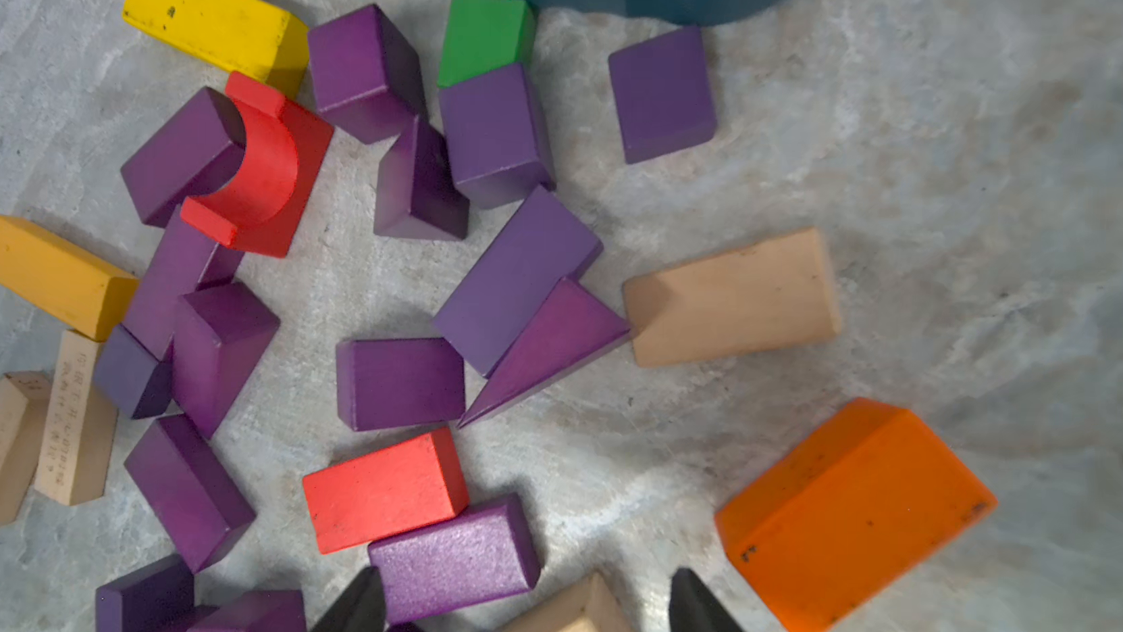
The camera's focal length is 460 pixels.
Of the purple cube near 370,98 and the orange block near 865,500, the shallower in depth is the orange block.
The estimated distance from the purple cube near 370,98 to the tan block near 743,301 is 13.9 cm.
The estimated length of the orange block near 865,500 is 6.2 cm.
